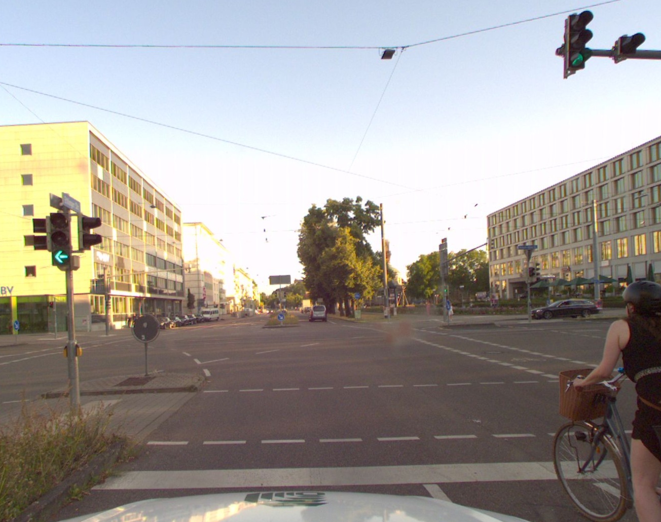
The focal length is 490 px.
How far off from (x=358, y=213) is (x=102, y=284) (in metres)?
35.4

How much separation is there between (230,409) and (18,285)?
175 feet

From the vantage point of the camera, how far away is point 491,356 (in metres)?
14.8

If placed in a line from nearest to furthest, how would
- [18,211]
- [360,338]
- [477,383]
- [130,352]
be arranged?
[477,383] < [130,352] < [360,338] < [18,211]

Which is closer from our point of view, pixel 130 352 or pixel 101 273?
pixel 130 352

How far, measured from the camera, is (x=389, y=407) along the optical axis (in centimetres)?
762

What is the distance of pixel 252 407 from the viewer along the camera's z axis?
776cm

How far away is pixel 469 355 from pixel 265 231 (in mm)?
11964

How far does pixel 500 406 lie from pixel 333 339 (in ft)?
49.5

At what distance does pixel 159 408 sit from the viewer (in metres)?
7.55

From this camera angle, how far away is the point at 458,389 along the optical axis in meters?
9.28

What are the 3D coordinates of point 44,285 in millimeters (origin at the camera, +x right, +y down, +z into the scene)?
(-31131, 2531, 50168)

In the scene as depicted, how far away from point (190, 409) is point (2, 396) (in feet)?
17.3

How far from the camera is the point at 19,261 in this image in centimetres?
5016

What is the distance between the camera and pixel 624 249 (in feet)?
270

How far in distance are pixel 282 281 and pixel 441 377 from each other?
35.8m

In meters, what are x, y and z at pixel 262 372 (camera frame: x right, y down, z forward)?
(-1.74, 2.77, 11.96)

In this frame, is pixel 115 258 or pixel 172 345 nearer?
pixel 172 345

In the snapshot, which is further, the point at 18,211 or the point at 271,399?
the point at 18,211

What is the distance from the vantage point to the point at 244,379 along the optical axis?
35.2 ft

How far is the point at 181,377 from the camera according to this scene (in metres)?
10.5

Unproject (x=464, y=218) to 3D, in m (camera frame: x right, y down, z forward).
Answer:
(6.08, -1.89, 24.14)

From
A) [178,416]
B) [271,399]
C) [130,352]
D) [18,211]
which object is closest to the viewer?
[178,416]
